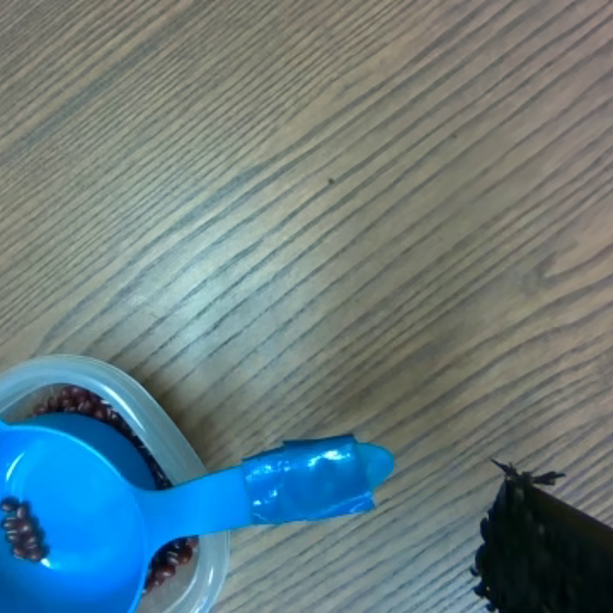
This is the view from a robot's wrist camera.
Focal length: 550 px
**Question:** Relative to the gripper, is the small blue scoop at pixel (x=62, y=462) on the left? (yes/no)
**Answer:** Yes.

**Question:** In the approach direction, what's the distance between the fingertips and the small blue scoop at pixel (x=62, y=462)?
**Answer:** The fingertips would draw even with the small blue scoop at pixel (x=62, y=462) after a forward move of 4.4 in.

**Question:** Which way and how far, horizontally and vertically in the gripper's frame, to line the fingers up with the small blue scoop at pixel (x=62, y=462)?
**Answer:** The in-plane displacement from the gripper axis to the small blue scoop at pixel (x=62, y=462) amounts to 2.7 in to the left and 3.4 in down.

